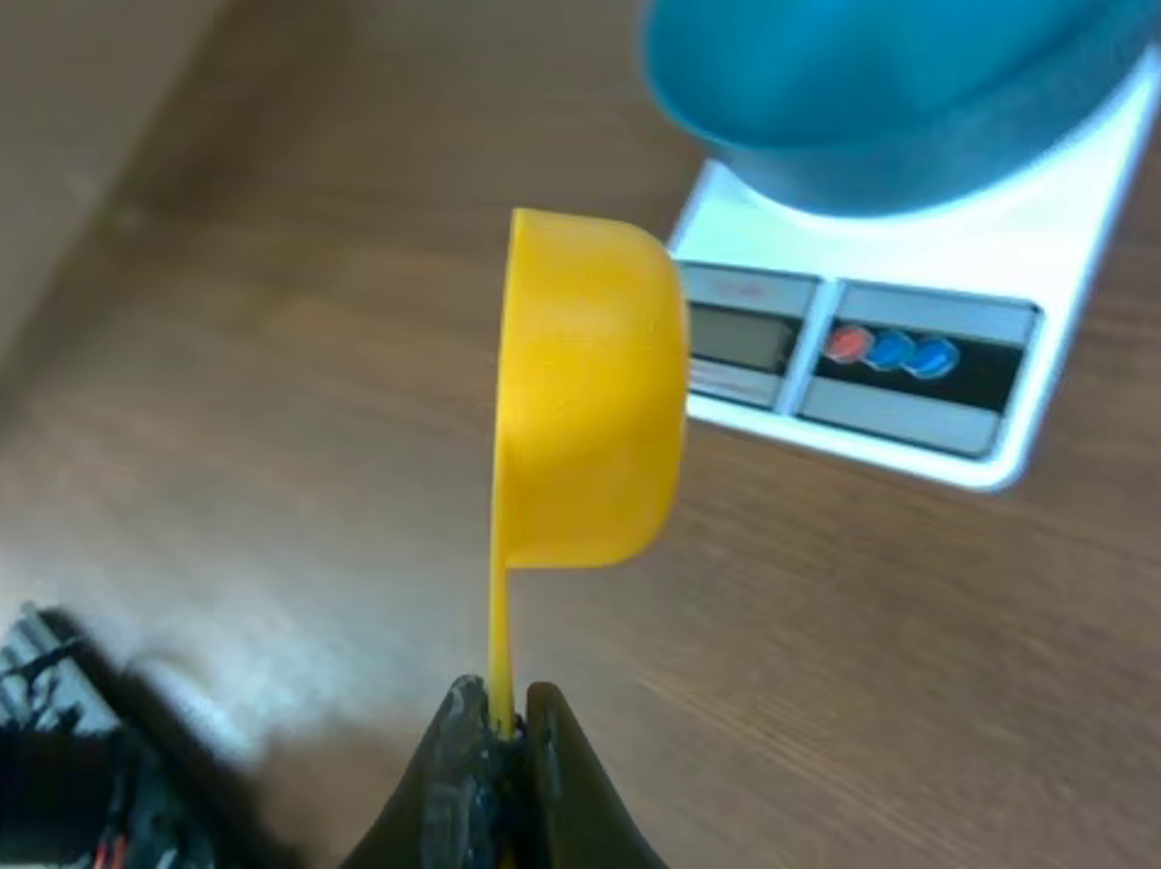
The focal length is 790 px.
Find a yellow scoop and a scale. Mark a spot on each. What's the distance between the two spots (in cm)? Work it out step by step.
Yellow scoop: pixel (591, 360), depth: about 10.9 cm
Scale: pixel (882, 326), depth: about 28.2 cm
Difference across the image: about 12.4 cm
Depth difference = 28.2 - 10.9 = 17.3 cm
Distance = sqrt(difference across the image^2 + depth difference^2) = sqrt(12.4^2 + 17.3^2) = 21.3 cm
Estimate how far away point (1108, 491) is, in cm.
24.2
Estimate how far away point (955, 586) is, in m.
0.254
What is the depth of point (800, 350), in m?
0.298
